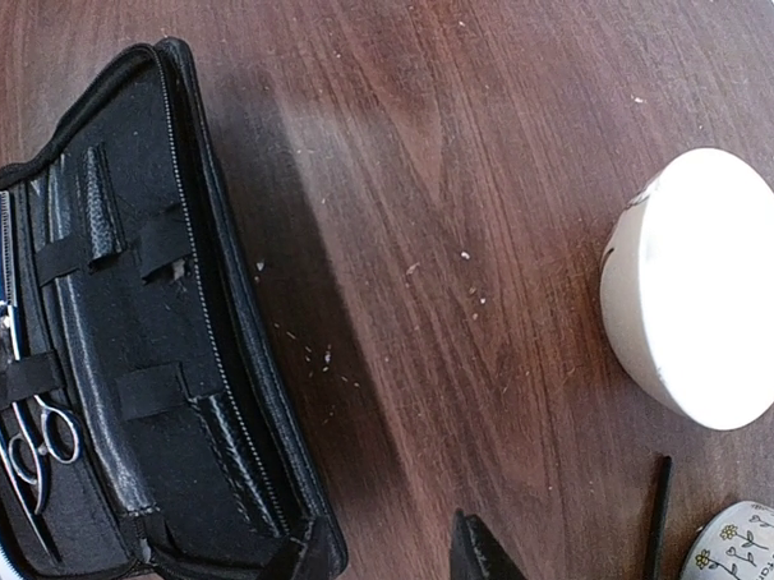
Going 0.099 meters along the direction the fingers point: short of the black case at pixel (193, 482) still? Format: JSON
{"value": false}
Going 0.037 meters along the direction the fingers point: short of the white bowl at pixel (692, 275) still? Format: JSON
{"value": true}
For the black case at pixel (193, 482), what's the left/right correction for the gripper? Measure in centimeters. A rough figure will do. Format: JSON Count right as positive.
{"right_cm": -8}
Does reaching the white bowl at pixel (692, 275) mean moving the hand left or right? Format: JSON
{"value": "right"}
